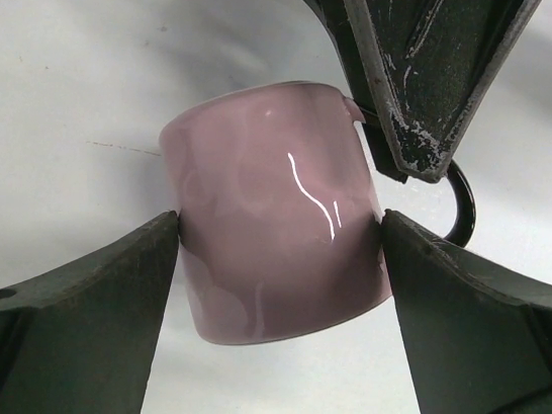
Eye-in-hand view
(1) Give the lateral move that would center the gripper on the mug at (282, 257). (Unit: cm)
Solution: right 0.1 centimeters
